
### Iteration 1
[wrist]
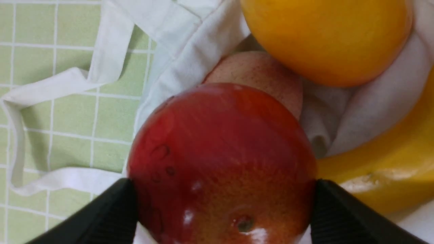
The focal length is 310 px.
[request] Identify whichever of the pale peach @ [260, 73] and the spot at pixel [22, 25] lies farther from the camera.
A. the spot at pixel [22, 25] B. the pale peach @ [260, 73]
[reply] A.

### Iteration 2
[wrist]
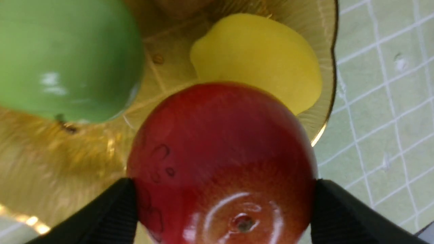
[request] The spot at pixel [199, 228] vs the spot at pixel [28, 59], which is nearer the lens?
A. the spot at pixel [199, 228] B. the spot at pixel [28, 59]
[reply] A.
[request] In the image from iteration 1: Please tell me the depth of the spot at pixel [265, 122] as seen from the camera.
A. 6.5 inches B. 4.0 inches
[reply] B.

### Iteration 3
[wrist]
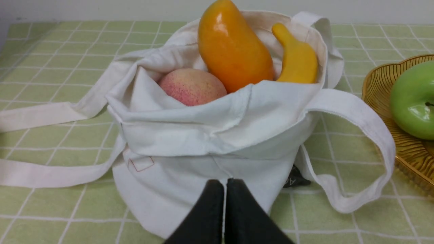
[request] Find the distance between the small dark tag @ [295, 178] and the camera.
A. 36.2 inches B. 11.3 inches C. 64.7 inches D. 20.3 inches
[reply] B.
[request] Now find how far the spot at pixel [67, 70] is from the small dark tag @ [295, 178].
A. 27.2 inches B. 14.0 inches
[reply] B.
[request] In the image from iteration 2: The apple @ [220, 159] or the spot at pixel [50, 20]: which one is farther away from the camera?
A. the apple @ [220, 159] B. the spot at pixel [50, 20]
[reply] B.
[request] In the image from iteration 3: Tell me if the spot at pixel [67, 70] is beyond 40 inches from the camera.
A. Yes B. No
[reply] B.
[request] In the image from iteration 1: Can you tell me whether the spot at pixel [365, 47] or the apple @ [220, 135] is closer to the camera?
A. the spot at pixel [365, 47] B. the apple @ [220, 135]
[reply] B.
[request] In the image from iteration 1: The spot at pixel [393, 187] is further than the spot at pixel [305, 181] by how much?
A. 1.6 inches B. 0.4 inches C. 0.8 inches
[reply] A.
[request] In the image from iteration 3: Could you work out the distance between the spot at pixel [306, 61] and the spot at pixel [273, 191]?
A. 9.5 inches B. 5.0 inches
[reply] B.
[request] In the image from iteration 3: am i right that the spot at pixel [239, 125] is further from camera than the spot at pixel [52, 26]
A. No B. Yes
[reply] A.
